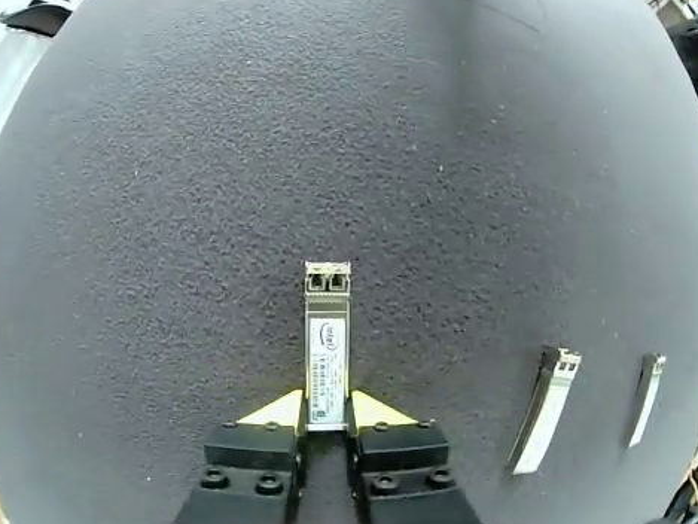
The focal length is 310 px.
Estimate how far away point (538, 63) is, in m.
0.111
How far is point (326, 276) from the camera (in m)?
0.100
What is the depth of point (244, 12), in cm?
11.1
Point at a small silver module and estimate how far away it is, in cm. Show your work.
Location: (326, 279)
Edge pixels: (305, 346), (349, 346)
Apparent span = 349 - 305 = 44 px
True span ≈ 1.4 cm
Depth = focal length * true span / apparent span = 310 * 1.4 / 44 = 9.9 cm
